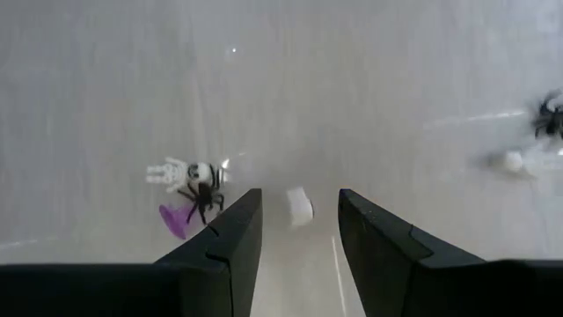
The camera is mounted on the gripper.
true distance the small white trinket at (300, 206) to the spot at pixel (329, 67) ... 85 mm
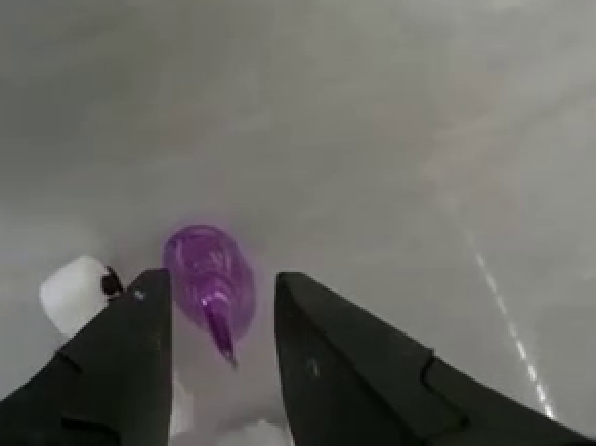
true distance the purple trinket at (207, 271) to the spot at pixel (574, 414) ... 93 mm
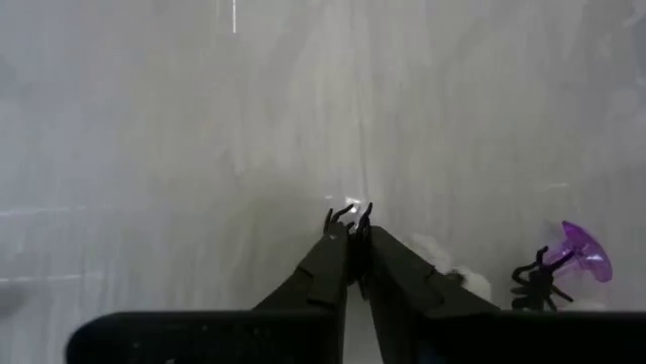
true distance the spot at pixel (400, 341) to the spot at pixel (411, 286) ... 11 mm
